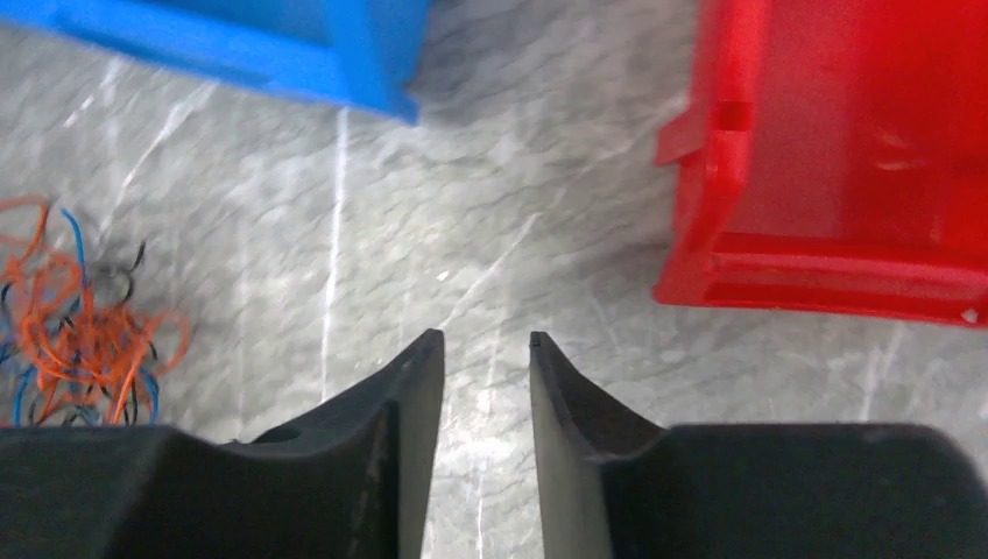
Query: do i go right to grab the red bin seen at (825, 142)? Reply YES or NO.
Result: YES
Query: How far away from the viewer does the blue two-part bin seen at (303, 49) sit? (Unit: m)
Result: 0.152
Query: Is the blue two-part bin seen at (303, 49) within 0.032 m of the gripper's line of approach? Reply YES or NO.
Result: NO
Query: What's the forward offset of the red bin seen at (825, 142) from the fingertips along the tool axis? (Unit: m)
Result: 0.082
